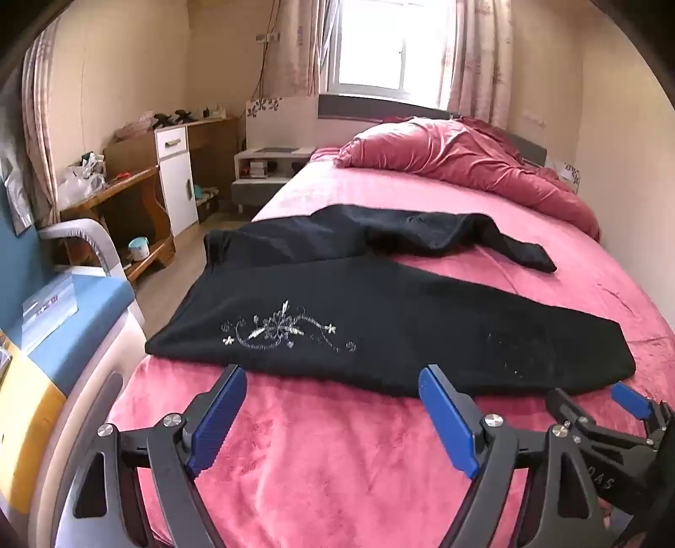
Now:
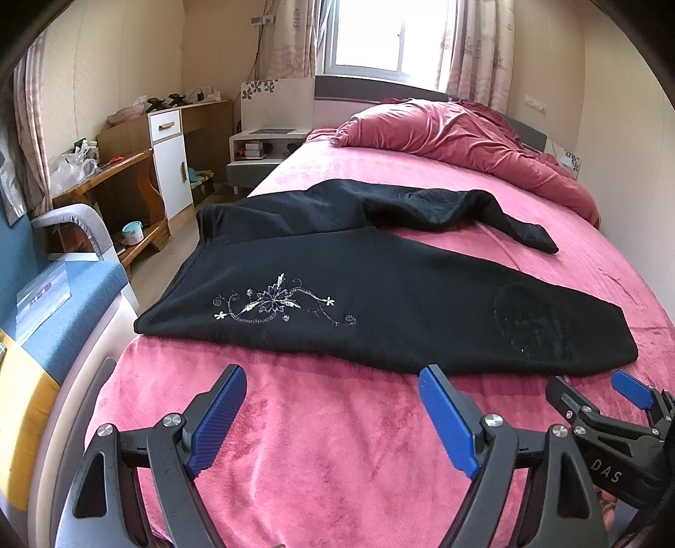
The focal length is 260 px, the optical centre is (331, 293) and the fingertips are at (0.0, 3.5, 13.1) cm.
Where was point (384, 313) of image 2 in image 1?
[382, 340]
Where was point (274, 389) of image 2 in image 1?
[279, 411]
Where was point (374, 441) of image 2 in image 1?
[370, 458]
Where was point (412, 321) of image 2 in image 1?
[408, 347]
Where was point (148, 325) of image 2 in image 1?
[159, 346]
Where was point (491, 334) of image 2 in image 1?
[485, 357]
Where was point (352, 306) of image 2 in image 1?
[352, 333]
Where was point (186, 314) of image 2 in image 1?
[195, 338]
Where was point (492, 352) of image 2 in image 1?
[486, 375]
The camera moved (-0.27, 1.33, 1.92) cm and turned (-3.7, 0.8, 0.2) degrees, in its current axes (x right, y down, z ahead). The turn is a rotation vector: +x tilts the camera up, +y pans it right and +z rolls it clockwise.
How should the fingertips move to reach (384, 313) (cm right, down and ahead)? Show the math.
Match in image 1: (382, 340)
Lens distortion: small
With the camera's turn undone = (382, 340) rotated by (3.7, -0.8, -0.2) degrees = (378, 323)
Shift in y = 323 - 313 = 10 px
Pixels from centre = 323 - 293 = 30 px
Depth = (focal length × move down - pixels from centre × move ahead) / shift = (260 × 1.33 - 30 × 1.92) / 10 = (345.8 - 57.6) / 10 = 288.2 / 10 = 28.8 cm
Right of the camera = (x - centre x) × depth / focal length = (384 - 331) × 28.8 / 260 = 5.9 cm
Down from the camera = (y - centre y) × depth / focal length = (313 - 293) × 28.8 / 260 = 2.2 cm
Offset = (right, down, depth) - fingertips = (5.9, 2.2, 28.8) - (0.0, 3.5, 13.1) = (5.9, -1.3, 15.7) cm
If I closed now, would that point be between the fingertips? no
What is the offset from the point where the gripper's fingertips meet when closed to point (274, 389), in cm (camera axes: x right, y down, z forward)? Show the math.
Match in image 1: (279, 411)
Lens distortion: small
With the camera's turn undone = (279, 411) rotated by (3.7, -0.8, -0.2) degrees = (277, 392)
Shift in x = 277 - 274 = 3 px, too small to triangulate
Estimated depth ≈ 22.5 cm
Right of the camera ≈ -5.3 cm
Down from the camera ≈ 8.9 cm
Offset = (right, down, depth) - fingertips = (-5.3, 8.9, 22.5) - (0.0, 3.5, 13.1) = (-5.3, 5.4, 9.4) cm
If I closed now, would that point be between the fingertips? no
